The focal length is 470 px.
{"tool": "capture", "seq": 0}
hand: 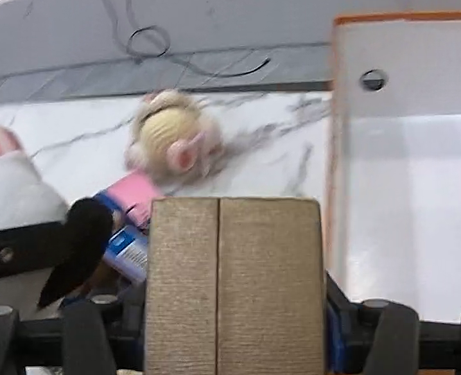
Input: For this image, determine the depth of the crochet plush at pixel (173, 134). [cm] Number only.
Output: 41.6
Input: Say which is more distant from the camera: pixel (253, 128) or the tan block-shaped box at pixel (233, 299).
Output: pixel (253, 128)
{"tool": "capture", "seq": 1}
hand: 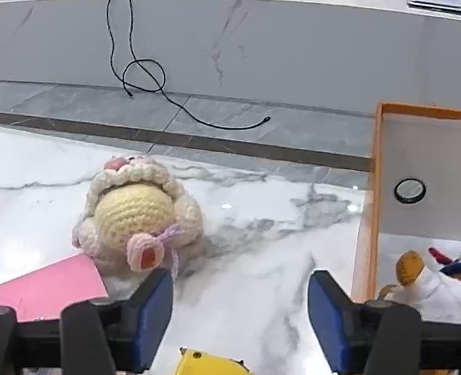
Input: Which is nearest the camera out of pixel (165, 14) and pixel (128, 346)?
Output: pixel (128, 346)
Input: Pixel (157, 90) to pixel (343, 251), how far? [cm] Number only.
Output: 114.4
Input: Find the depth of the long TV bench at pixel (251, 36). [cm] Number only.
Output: 121.0
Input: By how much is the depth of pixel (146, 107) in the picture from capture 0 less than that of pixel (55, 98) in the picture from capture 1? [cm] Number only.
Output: 101.5
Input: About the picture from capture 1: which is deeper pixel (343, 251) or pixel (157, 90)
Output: pixel (157, 90)
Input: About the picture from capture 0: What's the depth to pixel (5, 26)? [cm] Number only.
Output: 151.8
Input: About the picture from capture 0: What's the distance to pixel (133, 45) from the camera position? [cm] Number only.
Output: 148.7
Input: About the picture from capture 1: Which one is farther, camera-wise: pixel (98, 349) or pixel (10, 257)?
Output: pixel (10, 257)
